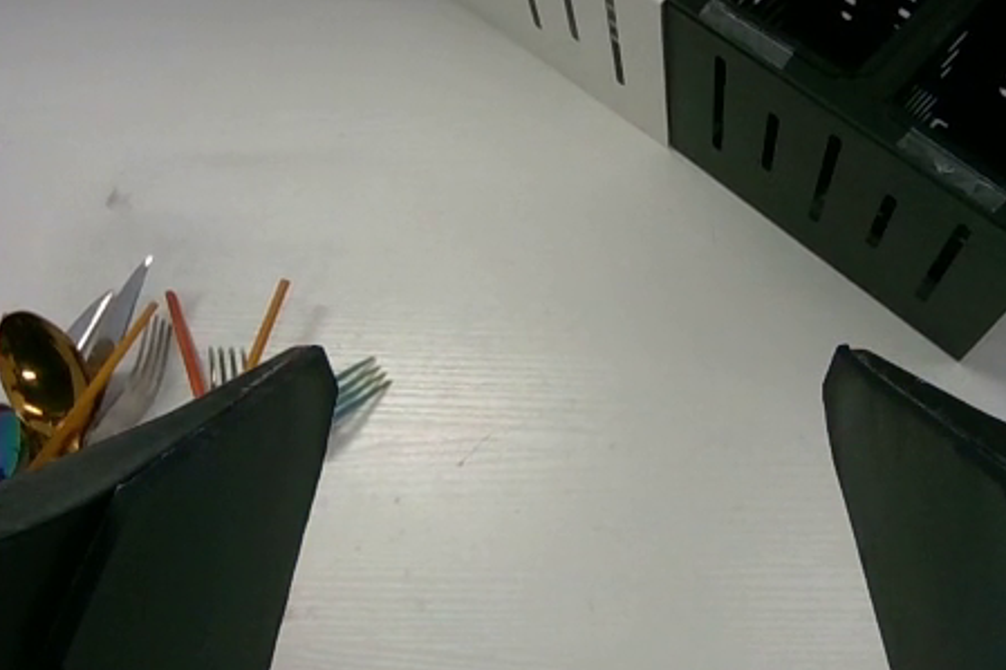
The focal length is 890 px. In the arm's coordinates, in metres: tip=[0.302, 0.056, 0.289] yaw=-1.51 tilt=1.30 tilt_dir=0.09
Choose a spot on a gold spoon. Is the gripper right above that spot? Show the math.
Gold spoon: at (45, 375)
Where the gripper would land: (648, 552)
Gap right in the image ≈ -0.295 m
Gap up in the image ≈ 0.080 m
Image right, in the arm's axes = (cos(yaw), sin(yaw)) = (cos(-1.51), sin(-1.51)) = (0.061, -0.998)
Image up, in the arm's axes = (-sin(yaw), cos(yaw)) = (0.998, 0.061)
Move = gap right × image right + gap up × image up = -0.295 × (0.061, -0.998) + 0.080 × (0.998, 0.061) = (0.062, 0.299) m
Target = tip + move = (0.302, 0.056) + (0.062, 0.299) = (0.364, 0.355) m
Distance to move = √(0.062² + 0.299²) = 0.305 m
Lined up (within 0.02 m)? 0.305 ≥ 0.02, so no
